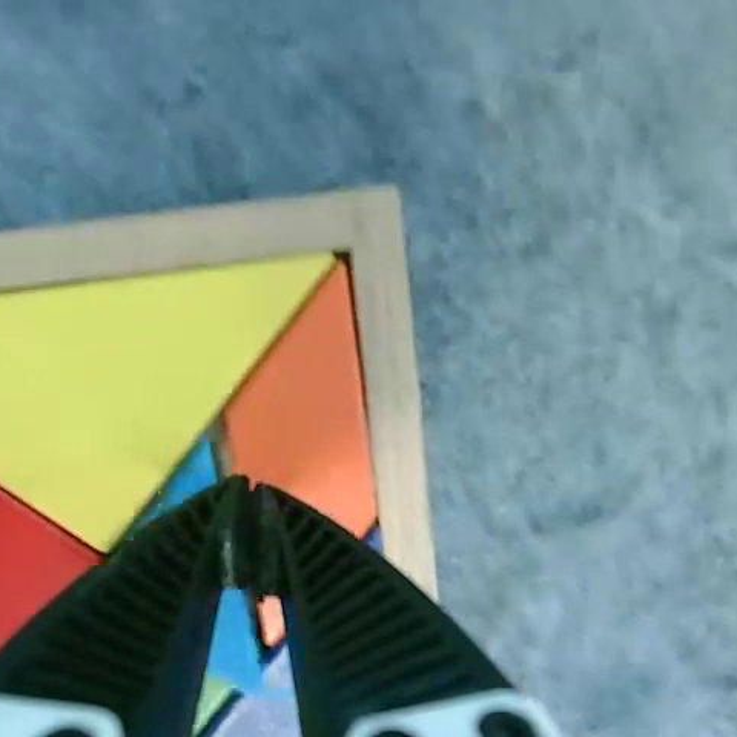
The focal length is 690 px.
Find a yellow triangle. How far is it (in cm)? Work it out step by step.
Position in the image: (74, 392)
Opposite edges: (59, 288), (90, 544)
Apparent size = sqrt((90 - 59)^2 + (544 - 288)^2) = 258 px
Real size ≈ 4.6 cm
Depth = focal length * real size / apparent size = 690 * 4.6 / 258 = 12.3 cm
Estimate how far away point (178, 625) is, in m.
0.089
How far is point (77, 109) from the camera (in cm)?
12.4
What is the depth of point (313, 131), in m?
0.127
